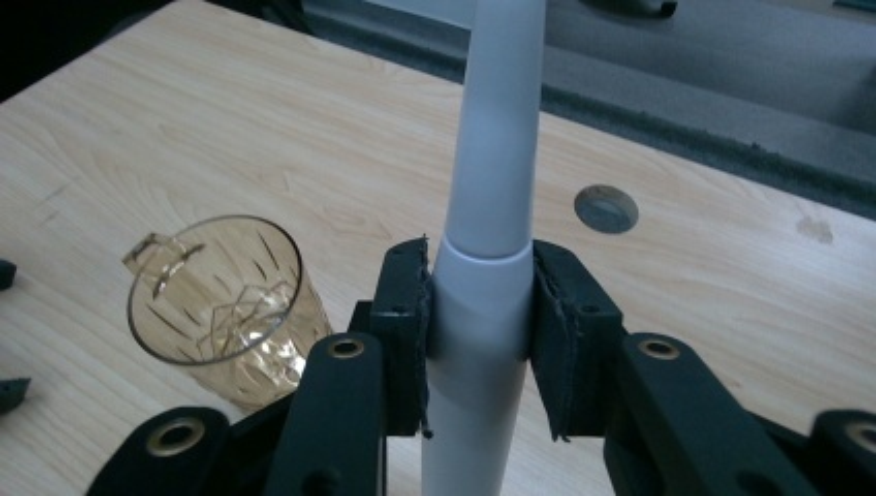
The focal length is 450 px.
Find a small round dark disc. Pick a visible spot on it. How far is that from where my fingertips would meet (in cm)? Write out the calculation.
Where the fingertips would meet: at (472, 273), depth ≈ 11.2 cm
Small round dark disc: at (604, 209), depth ≈ 35.2 cm
Forward = object depth - fingertip depth = 35.2 - 11.2 = 24.0 cm
Right of the fingertips ≈ 12.2 cm
Down from the fingertips ≈ -3.6 cm
Distance = √(forward² + right² + down²) = √(24.0² + 12.2² + (-3.6)²) = 27.2 cm
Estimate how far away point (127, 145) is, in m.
0.394
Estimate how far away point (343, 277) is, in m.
0.318
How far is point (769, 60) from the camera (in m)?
1.409
